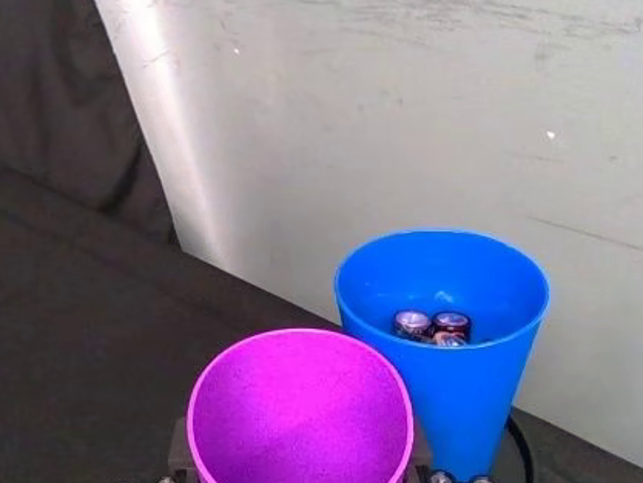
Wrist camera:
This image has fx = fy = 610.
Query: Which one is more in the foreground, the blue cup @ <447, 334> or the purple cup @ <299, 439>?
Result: The purple cup
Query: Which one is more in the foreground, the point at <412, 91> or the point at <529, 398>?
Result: The point at <412, 91>
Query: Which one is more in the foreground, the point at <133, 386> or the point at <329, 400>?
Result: The point at <329, 400>
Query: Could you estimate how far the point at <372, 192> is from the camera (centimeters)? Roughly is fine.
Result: 74 centimetres
